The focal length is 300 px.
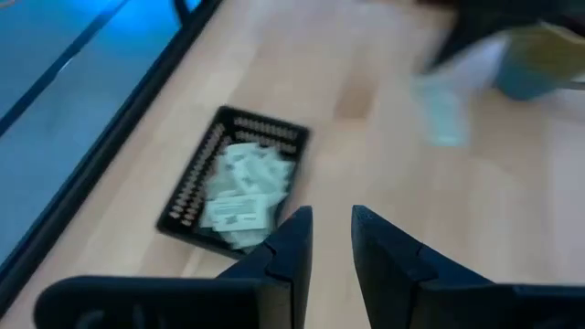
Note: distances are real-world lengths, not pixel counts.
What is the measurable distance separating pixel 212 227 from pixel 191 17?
34.9cm

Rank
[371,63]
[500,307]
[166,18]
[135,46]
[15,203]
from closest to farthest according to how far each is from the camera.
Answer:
[500,307]
[371,63]
[15,203]
[135,46]
[166,18]

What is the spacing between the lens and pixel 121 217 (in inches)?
13.03

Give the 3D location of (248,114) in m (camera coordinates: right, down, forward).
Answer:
(-0.053, -0.060, 0.336)

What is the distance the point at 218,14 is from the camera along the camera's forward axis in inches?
19.19

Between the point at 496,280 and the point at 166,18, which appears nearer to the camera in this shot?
the point at 496,280

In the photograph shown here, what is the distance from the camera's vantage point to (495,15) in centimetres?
18.6

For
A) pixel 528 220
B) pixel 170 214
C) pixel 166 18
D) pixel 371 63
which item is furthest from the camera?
pixel 166 18

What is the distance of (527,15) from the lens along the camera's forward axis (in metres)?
0.174

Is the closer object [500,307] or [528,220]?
[500,307]

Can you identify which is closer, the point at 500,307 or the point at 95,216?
the point at 500,307

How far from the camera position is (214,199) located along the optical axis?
1.029 feet

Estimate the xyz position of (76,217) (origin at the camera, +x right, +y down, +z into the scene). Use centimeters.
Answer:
(-24.7, 5.6, 33.1)

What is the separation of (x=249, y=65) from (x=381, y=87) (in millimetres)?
194

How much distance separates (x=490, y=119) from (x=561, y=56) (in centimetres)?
9.7

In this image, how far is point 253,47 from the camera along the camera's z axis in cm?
45.4

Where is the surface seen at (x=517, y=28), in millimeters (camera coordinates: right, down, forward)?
(142, -89, 186)

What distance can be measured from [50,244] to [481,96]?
0.566 metres

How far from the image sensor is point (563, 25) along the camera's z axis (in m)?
0.317

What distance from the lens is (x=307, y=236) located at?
0.081m

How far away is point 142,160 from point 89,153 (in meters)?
0.058

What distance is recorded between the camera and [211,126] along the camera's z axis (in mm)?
326

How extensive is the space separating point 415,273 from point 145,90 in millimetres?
421
